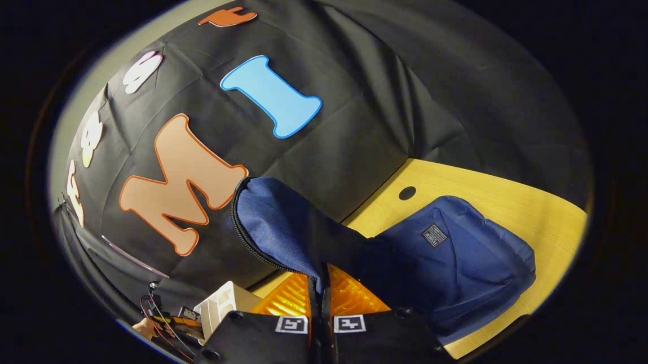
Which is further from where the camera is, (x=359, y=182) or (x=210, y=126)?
(x=359, y=182)

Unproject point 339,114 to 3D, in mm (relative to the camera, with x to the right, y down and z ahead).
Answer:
(44, -213, 469)

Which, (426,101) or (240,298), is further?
(426,101)

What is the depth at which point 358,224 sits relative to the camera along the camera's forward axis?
0.524 meters

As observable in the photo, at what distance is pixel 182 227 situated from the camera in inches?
14.28

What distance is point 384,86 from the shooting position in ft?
1.571

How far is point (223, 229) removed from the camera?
16.35 inches

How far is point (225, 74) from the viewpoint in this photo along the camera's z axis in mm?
367

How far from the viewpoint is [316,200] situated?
492mm

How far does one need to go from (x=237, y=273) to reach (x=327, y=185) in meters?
0.433

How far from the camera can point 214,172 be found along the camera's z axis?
0.388 meters

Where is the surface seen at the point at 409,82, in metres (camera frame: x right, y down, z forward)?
(0.295, -0.392, 0.481)

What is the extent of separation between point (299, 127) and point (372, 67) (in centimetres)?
33.7

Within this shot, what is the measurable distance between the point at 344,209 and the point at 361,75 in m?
0.482

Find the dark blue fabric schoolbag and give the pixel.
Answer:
(450, 262)

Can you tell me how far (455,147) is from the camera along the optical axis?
54.2cm

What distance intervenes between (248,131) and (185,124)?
0.185 meters
